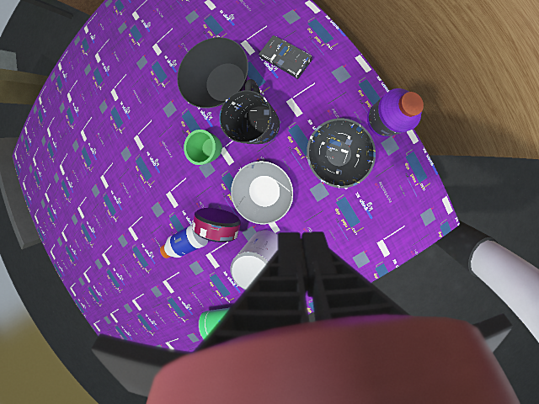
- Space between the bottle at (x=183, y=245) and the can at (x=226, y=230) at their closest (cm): 1.2
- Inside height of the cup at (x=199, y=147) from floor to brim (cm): 5.1
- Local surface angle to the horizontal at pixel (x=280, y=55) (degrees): 0
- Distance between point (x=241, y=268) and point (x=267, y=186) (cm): 15.9
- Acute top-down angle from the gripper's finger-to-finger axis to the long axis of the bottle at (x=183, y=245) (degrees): 27
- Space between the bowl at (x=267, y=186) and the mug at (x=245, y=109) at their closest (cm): 2.9
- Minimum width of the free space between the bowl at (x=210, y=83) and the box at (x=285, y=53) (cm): 3.2
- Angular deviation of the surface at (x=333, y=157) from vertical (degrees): 89
